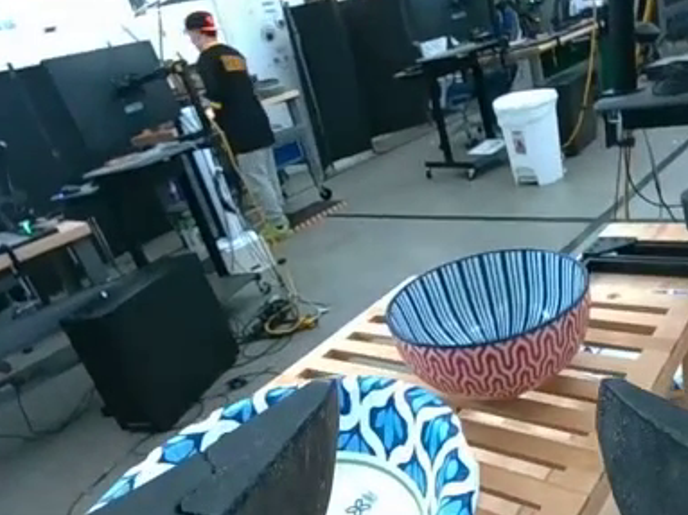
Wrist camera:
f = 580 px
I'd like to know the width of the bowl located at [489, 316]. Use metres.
0.112
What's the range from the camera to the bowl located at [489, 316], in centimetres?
39.3
